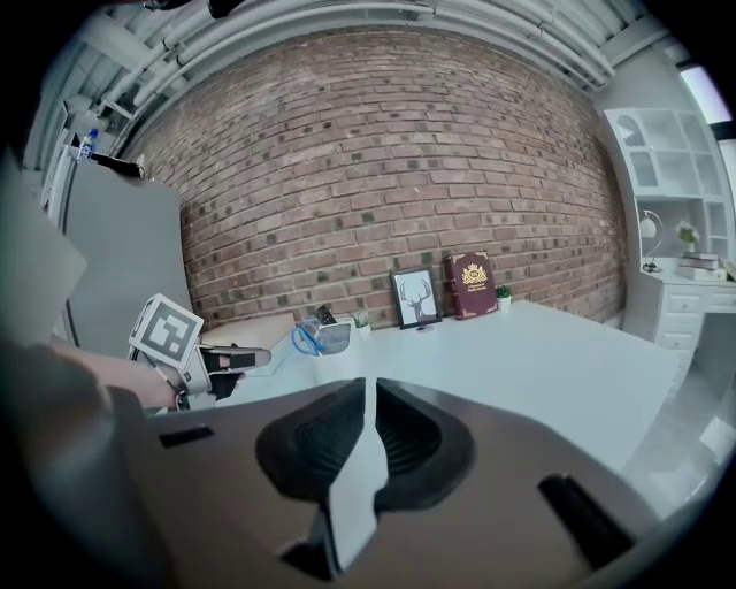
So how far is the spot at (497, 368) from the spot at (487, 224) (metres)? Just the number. 0.565
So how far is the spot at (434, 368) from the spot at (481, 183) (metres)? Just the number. 0.722
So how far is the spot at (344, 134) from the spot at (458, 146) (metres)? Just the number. 0.460
